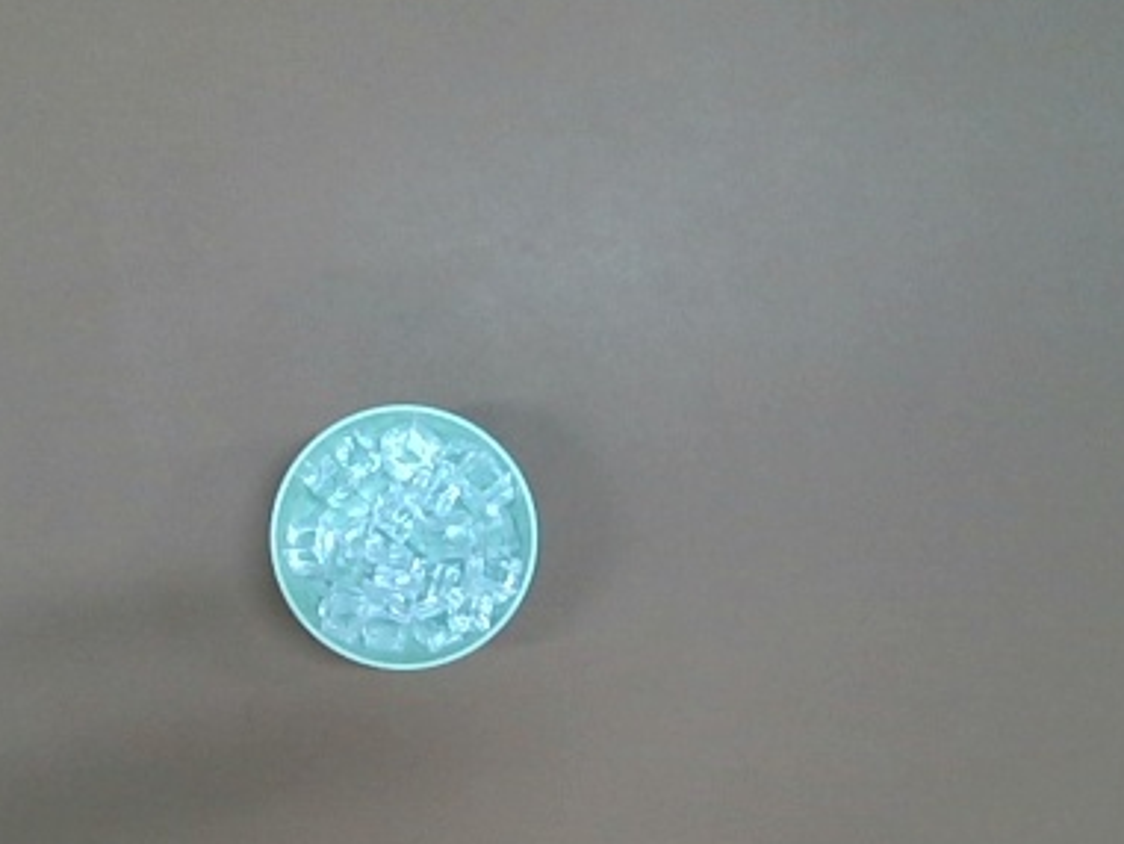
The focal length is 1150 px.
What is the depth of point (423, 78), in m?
0.600
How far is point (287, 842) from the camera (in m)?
0.647
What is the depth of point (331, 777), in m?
0.644
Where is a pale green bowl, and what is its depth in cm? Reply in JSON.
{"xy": [296, 506], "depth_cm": 58.0}
